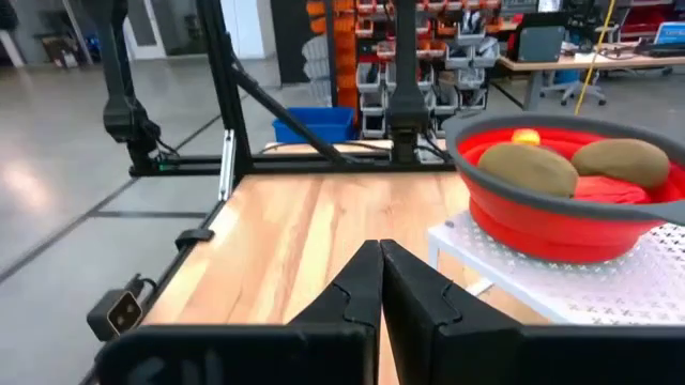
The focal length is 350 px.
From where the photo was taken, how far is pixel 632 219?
223mm

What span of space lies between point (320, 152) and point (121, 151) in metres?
3.457

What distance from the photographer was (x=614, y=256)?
0.902 feet

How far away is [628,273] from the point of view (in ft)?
0.911

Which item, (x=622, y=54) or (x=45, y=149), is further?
(x=45, y=149)

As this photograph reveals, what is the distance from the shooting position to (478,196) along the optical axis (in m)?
0.291

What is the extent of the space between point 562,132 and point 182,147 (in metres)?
3.503

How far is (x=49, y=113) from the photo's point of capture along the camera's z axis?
4.711 meters

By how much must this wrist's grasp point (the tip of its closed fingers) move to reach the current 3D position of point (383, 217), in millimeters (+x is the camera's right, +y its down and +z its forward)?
(59, 20, 505)

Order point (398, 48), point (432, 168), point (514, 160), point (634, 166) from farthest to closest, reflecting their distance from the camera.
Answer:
point (432, 168) → point (398, 48) → point (634, 166) → point (514, 160)

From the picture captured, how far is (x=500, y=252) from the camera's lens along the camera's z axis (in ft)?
1.011

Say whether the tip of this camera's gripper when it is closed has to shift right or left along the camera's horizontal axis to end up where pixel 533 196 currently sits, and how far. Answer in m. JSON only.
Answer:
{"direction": "right", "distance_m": 0.119}

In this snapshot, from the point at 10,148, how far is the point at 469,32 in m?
4.641

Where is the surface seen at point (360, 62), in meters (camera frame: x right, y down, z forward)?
(0.117, -0.974, 2.526)

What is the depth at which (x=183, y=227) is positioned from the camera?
219.6cm

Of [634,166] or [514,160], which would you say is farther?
[634,166]

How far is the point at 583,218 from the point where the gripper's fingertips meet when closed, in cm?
19.4

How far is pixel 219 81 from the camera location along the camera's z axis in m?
0.683

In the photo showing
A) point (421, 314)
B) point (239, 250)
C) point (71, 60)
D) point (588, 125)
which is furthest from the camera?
point (71, 60)

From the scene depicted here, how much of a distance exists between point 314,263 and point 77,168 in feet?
11.599

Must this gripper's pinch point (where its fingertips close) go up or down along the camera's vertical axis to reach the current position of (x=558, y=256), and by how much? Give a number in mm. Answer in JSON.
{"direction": "down", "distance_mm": 30}

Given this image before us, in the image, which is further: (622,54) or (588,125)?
(622,54)

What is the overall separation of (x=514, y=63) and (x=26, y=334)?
288.7 cm

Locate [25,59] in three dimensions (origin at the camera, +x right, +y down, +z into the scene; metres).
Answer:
(-5.005, -2.141, 5.389)

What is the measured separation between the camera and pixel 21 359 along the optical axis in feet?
4.626

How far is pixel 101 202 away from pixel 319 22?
2163 mm

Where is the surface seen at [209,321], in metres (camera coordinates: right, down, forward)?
(-0.170, 0.158, 0.434)
